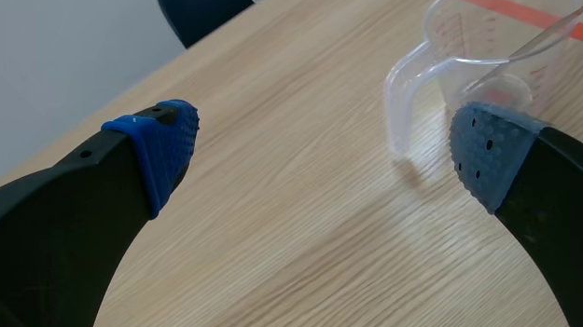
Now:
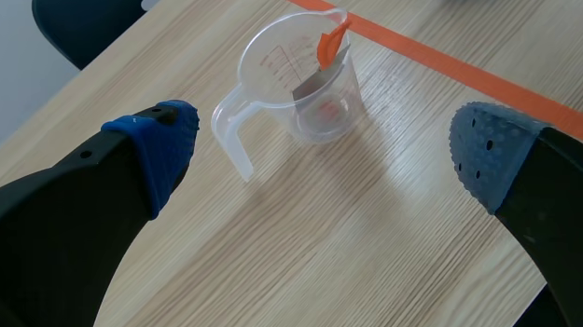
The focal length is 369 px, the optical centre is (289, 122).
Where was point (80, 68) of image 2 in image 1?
[186, 47]
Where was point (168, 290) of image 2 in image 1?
[300, 266]
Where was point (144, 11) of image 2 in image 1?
[252, 2]
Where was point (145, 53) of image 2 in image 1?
[267, 32]
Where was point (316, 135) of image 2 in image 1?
hidden
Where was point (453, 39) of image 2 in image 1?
out of view
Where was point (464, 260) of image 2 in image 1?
out of view
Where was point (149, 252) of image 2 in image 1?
[275, 224]
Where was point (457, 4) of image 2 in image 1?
out of view
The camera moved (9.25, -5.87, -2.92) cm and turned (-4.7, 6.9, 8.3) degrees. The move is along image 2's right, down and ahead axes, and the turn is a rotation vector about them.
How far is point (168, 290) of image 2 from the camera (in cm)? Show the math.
Same point in image 1: (300, 266)
Lens distortion: small
With the camera's turn undone = (300, 266) rotated by (4.7, -6.9, -8.3) degrees = (274, 232)
Disparity in x = 274 − 168 = 106 px
Pixels from centre = 274 − 289 = -15 px
Depth = (focal length × move right − pixels from centre × move ahead) ÷ disparity = (369 × 9.25 − (-15) × (-2.92)) ÷ 106 = (3413.25 − 43.8) ÷ 106 = 3369.45 ÷ 106 = 31.8 cm
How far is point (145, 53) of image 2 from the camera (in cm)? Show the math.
Same point in image 1: (267, 32)
Lens distortion: small
With the camera's turn undone = (267, 32) rotated by (4.7, -6.9, -8.3) degrees = (205, 5)
Disparity in x = 205 − 145 = 60 px
Pixels from centre = 205 − 289 = -84 px
Depth = (focal length × move right − pixels from centre × move ahead) ÷ disparity = (369 × 9.25 − (-84) × (-2.92)) ÷ 60 = (3413.25 − 245.28) ÷ 60 = 3167.97 ÷ 60 = 52.8 cm
